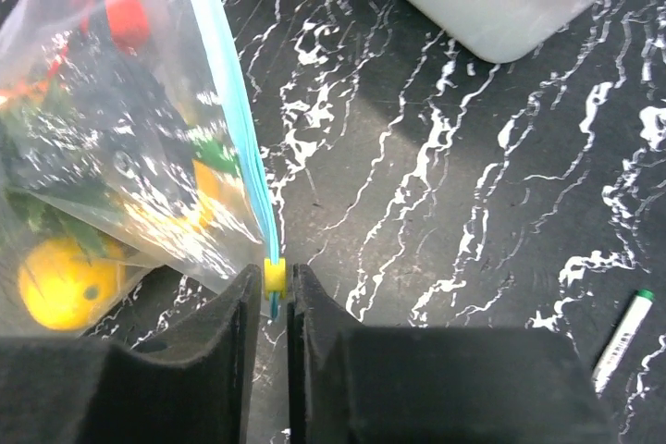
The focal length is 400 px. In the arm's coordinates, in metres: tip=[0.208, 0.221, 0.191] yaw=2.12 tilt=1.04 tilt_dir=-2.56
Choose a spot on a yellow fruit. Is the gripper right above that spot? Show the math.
Yellow fruit: pixel (64, 282)
Spot straight below the gripper: (273, 272)
Error right in the picture ~ -0.131 m
Error up in the picture ~ -0.002 m
Picture right, in the arm's axes = (cos(yaw), sin(yaw)) = (cos(2.12), sin(2.12)) = (-0.522, 0.853)
Picture up, in the arm's axes = (-sin(yaw), cos(yaw)) = (-0.853, -0.522)
Move = error right * picture right + error up * picture up = -0.131 * (-0.522, 0.853) + (-0.002) * (-0.853, -0.522) = (0.070, -0.111) m
New position = tip + move = (0.208, 0.221) + (0.070, -0.111) = (0.278, 0.110) m
Distance to move = sqrt(0.070**2 + (-0.111)**2) = 0.131 m
Lined up (within 0.02 m)? 0.131 >= 0.02, so no
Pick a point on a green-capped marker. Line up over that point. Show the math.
Green-capped marker: pixel (624, 328)
Spot straight below the gripper: (273, 272)
Error right in the picture ~ 0.266 m
Error up in the picture ~ -0.039 m
Picture right, in the arm's axes = (cos(yaw), sin(yaw)) = (cos(2.12), sin(2.12)) = (-0.522, 0.853)
Picture up, in the arm's axes = (-sin(yaw), cos(yaw)) = (-0.853, -0.522)
Move = error right * picture right + error up * picture up = 0.266 * (-0.522, 0.853) + (-0.039) * (-0.853, -0.522) = (-0.106, 0.247) m
New position = tip + move = (0.208, 0.221) + (-0.106, 0.247) = (0.102, 0.468) m
Distance to move = sqrt((-0.106)**2 + 0.247**2) = 0.269 m
Lined up to begin with (within 0.02 m)? 0.269 >= 0.02, so no
